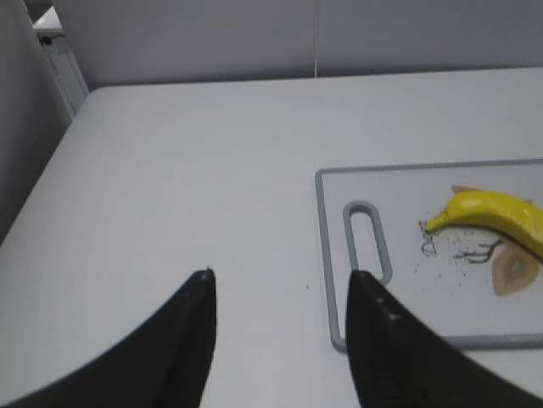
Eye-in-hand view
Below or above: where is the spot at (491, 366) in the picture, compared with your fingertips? below
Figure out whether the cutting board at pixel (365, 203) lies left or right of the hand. right
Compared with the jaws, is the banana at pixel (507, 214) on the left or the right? right
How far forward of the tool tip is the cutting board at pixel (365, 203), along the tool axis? 34.9 cm
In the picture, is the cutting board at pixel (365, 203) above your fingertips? yes
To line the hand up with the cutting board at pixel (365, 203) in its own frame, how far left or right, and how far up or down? 10.2 cm right, then 11.0 cm down
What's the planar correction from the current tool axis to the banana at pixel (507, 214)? 23.4 cm right, then 9.9 cm down
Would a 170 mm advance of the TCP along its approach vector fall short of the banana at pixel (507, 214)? yes
